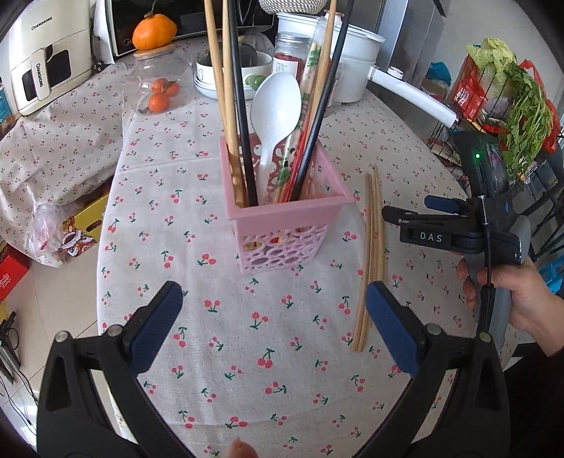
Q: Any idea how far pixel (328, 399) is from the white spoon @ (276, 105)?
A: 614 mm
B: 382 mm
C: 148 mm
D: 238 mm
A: D
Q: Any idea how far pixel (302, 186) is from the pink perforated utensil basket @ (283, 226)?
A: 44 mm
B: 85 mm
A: A
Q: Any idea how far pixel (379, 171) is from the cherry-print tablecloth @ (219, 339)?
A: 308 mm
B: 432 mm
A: A
